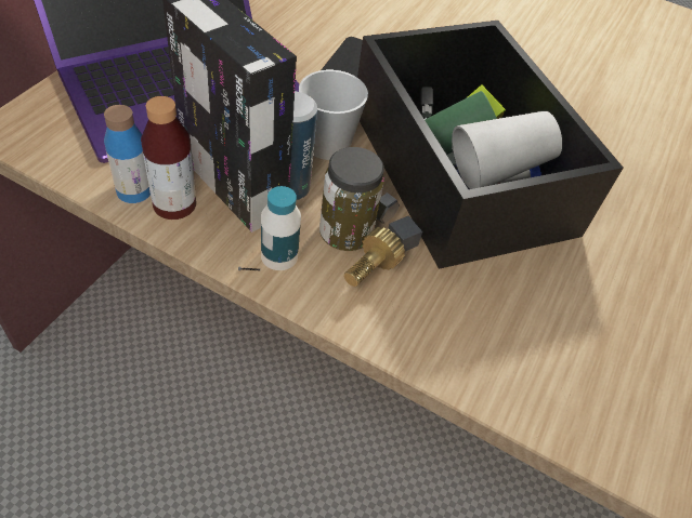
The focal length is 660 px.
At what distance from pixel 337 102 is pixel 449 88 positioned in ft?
0.621

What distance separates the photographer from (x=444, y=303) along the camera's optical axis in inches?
29.31

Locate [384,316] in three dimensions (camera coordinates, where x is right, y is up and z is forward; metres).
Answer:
(0.043, -0.063, 0.725)

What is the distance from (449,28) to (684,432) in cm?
56.4

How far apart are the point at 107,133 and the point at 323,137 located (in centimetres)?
26.3

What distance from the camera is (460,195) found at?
0.685 m

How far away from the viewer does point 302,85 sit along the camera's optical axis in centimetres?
82.5

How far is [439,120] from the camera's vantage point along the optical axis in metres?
0.807

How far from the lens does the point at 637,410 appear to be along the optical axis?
68.6cm

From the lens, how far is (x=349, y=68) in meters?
0.988

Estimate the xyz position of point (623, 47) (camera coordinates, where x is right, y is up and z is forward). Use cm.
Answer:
(46.8, 35.9, 111.7)

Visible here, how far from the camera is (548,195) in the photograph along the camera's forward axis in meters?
0.730

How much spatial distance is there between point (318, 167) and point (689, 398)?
0.504m

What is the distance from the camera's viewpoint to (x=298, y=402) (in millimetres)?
1347

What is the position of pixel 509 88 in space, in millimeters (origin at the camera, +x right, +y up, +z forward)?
(222, 233, 895)

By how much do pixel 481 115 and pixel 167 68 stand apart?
456mm

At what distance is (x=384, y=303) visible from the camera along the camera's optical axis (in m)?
0.736

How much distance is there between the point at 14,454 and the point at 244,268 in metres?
0.783
